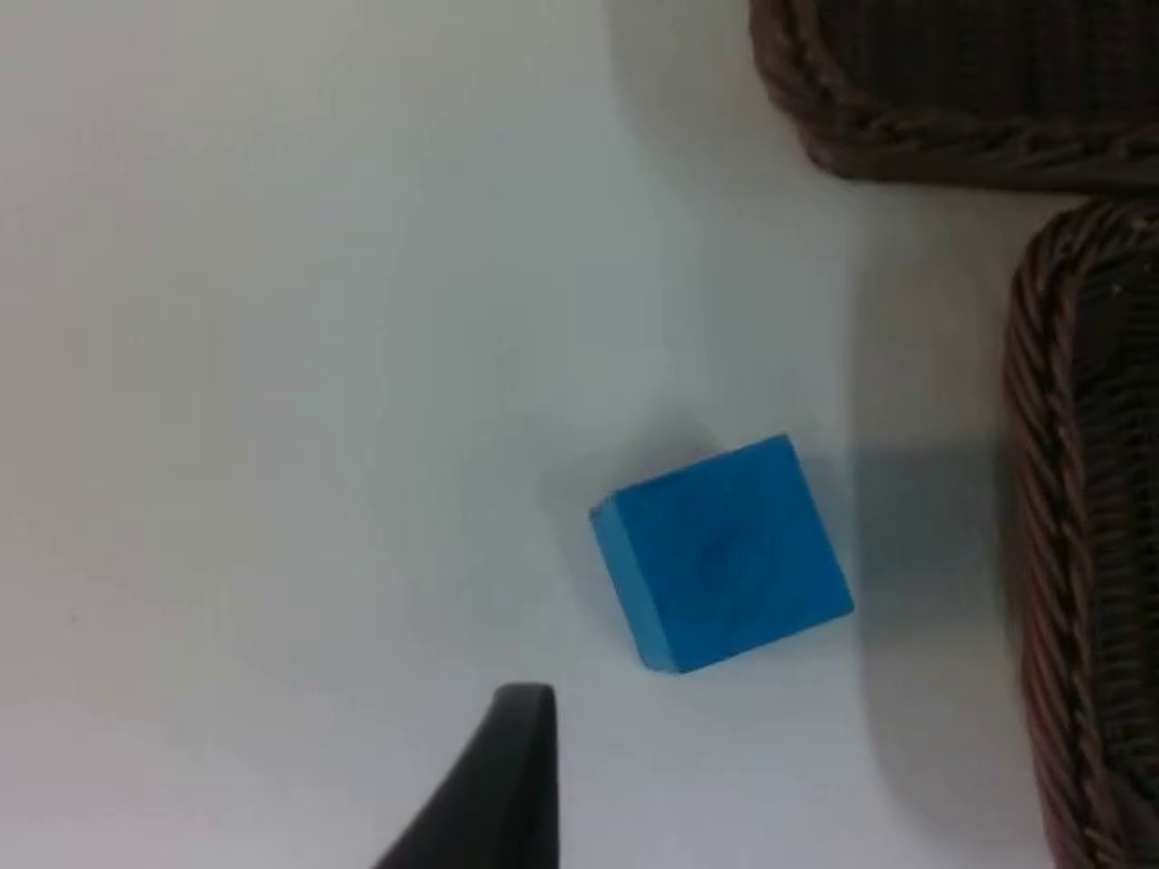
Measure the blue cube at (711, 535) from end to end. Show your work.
Actual size ≈ 4.8 cm
Edge pixels: (686, 467), (753, 647)
Size in the image = sqrt((753 - 686)^2 + (647 - 467)^2) = 192 px
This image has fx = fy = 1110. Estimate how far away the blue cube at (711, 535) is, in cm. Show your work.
Depth = focal length * actual size / size in the image = 1110 * 4.8 / 192 = 27.8 cm
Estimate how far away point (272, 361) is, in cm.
32.1
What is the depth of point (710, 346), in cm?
34.0
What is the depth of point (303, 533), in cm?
31.3
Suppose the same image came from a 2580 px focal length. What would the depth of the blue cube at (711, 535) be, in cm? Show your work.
Depth = focal length * actual size / size in the image = 2580 * 4.8 / 192 = 64.5 cm
